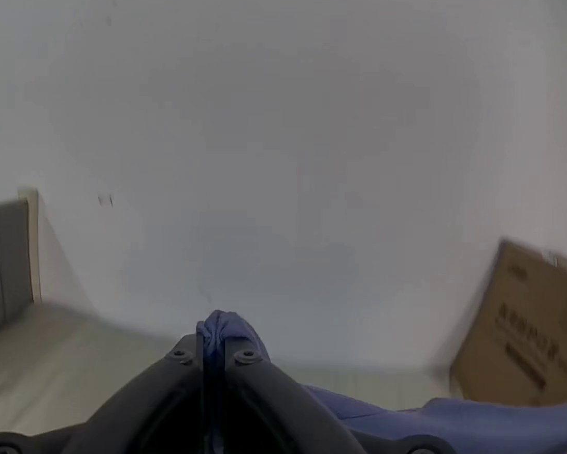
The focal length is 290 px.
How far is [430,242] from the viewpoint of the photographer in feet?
2.652

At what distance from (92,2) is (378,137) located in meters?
0.920

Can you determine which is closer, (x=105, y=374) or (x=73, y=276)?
(x=105, y=374)

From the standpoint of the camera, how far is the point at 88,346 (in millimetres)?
640

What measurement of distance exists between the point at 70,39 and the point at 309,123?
75.4cm

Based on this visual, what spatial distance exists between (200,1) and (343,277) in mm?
847

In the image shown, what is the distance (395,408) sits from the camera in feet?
2.301

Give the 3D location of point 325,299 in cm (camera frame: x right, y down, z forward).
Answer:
(12.4, 20.3, 82.1)

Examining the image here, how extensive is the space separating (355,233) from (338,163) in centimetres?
19.1

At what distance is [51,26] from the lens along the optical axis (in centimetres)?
56.5

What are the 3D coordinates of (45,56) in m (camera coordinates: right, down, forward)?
(-0.703, -0.533, 0.586)

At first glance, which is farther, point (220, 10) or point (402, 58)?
point (402, 58)

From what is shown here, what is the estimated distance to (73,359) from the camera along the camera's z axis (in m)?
0.566

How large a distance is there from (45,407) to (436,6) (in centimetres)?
143.3

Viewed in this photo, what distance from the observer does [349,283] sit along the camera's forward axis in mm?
815

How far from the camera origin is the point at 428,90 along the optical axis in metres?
0.709

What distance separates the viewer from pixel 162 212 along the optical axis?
730mm

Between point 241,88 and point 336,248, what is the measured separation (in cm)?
47.8

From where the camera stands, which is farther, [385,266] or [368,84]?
[385,266]

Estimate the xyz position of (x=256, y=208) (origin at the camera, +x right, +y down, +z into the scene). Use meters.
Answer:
(-0.067, -0.046, 0.748)

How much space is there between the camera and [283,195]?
74.6cm
